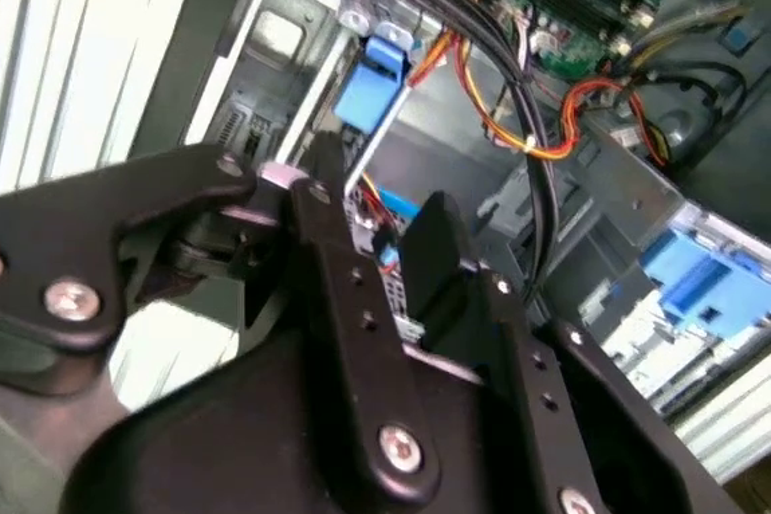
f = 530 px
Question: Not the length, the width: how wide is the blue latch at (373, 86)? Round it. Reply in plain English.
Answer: The true width of the blue latch at (373, 86) is 2 cm.

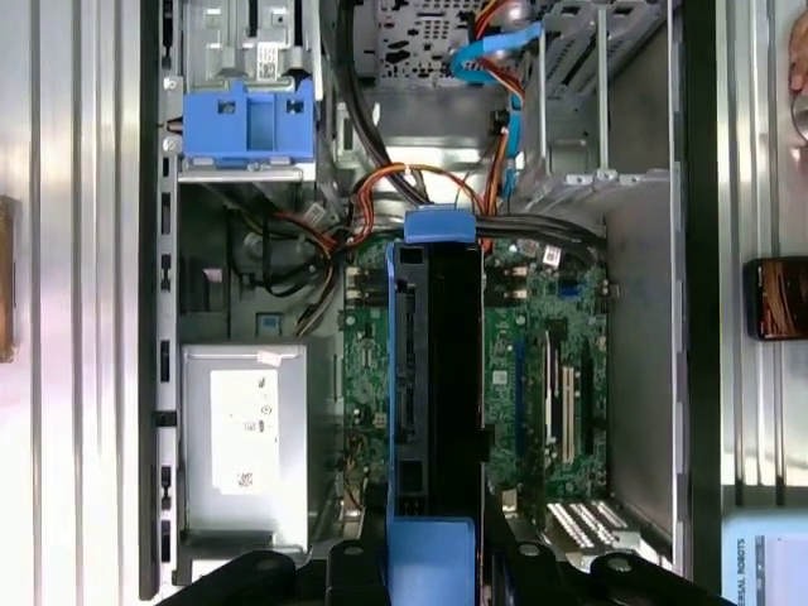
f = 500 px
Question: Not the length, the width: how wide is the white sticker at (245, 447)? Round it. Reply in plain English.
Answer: The true width of the white sticker at (245, 447) is 4 cm.

